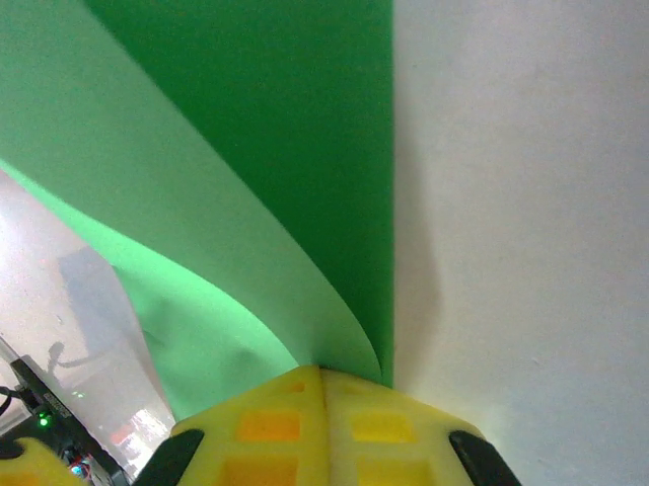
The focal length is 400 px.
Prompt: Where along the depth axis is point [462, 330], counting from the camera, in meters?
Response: About 0.070 m.

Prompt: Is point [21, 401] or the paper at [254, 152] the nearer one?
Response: The paper at [254, 152] is in front.

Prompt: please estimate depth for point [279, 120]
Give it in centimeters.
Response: I'd say 6.9 cm.

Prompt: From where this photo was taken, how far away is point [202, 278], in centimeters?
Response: It's roughly 10.0 cm from the lens.

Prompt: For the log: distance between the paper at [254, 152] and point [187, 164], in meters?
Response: They're about 0.017 m apart.

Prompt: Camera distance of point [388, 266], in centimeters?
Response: Its depth is about 7.3 cm.

